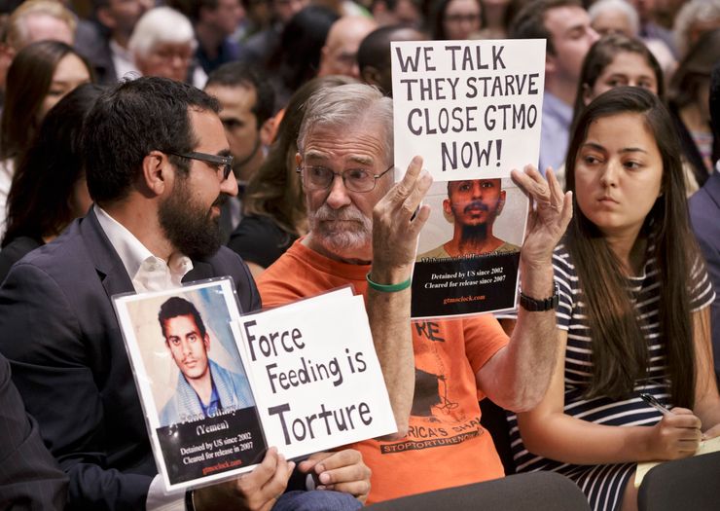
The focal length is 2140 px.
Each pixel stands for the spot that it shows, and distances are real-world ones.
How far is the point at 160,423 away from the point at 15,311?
2.68 feet

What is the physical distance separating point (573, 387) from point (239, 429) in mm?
2409

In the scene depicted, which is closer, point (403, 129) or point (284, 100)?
point (403, 129)

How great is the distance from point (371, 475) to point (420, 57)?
1.19m

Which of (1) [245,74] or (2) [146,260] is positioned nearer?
(2) [146,260]

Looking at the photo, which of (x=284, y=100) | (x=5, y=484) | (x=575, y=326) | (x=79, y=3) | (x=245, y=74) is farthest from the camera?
(x=79, y=3)

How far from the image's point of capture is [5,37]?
12437 millimetres

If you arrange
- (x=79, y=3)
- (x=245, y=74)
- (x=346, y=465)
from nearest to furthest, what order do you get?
(x=346, y=465), (x=245, y=74), (x=79, y=3)

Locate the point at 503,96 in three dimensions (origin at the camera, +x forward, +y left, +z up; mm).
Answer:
(5422, -364, 402)

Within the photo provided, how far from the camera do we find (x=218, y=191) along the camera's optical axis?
5645mm

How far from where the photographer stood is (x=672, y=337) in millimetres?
6859

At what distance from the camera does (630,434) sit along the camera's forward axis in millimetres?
6258

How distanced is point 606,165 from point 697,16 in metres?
8.38

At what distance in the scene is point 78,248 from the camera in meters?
5.27

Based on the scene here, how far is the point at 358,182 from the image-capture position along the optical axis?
19.1 feet

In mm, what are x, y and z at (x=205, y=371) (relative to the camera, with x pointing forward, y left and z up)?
(4547, 328, -246)

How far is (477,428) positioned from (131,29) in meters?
10.3

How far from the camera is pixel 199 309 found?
15.1 ft

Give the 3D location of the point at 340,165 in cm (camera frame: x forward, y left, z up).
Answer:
(580, 5, 24)

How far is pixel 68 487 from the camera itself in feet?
15.6

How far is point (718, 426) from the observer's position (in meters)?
6.65

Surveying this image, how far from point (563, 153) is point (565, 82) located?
2.91 feet

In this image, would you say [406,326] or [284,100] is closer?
[406,326]
